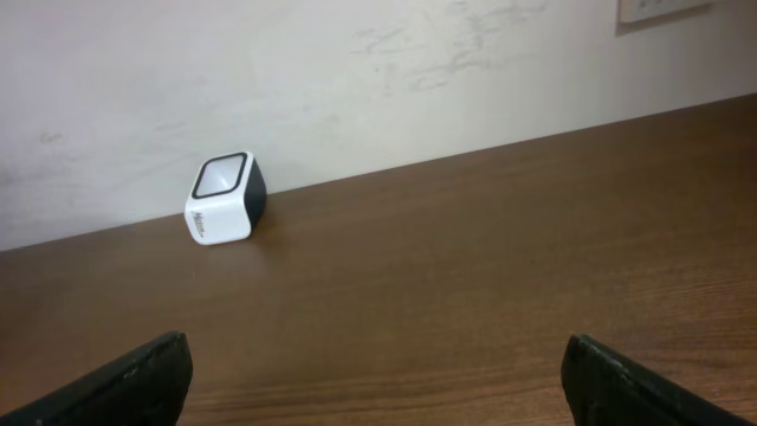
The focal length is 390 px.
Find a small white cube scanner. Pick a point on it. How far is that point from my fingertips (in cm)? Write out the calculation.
Where the fingertips would meet: pixel (374, 352), depth ~ 9.5 cm
Small white cube scanner: pixel (225, 207), depth ~ 51.1 cm
Forward = object depth - fingertip depth = 51.1 - 9.5 = 41.6 cm
Right of the fingertips ~ -20.0 cm
Down from the fingertips ~ -4.0 cm
Total distance = sqrt(forward**2 + right**2 + down**2) = sqrt(41.6**2 + (-20.0)**2 + (-4.0)**2) = 46.3 cm
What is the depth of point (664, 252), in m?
0.330
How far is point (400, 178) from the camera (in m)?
0.586
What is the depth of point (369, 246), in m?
0.444
